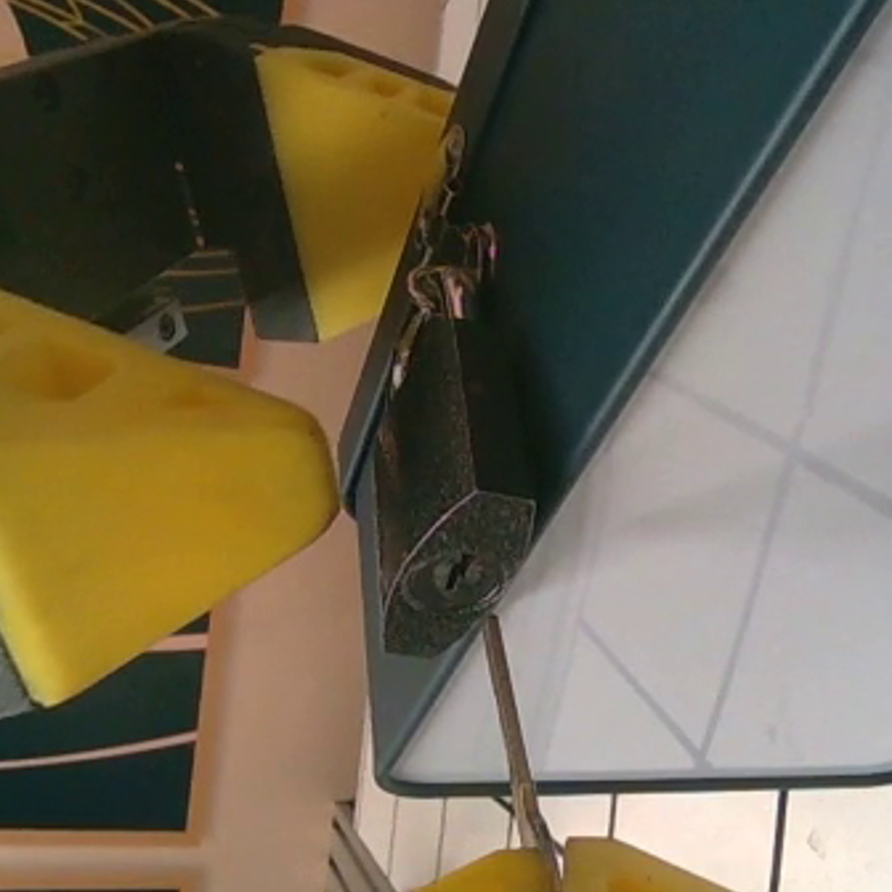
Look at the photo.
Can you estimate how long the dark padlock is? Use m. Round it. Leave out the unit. 0.04
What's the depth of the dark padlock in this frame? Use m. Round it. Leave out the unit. 0.11
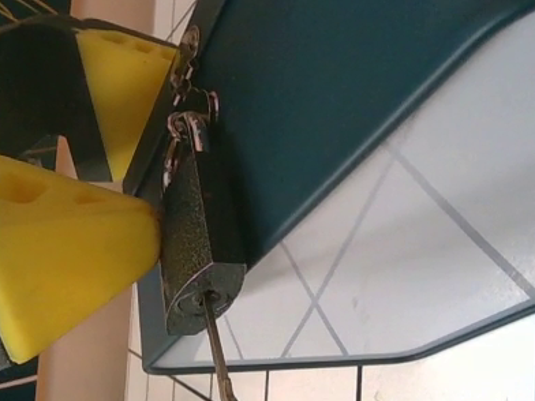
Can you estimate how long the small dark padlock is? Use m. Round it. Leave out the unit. 0.05
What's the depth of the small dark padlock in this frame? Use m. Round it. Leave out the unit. 0.11
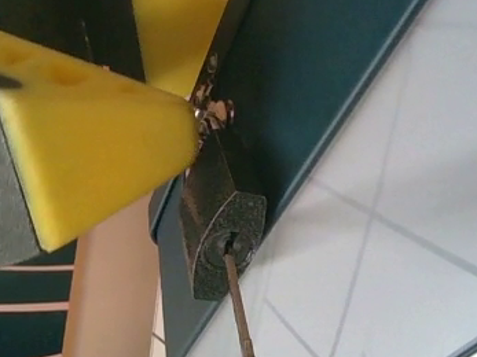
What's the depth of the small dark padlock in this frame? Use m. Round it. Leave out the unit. 0.12
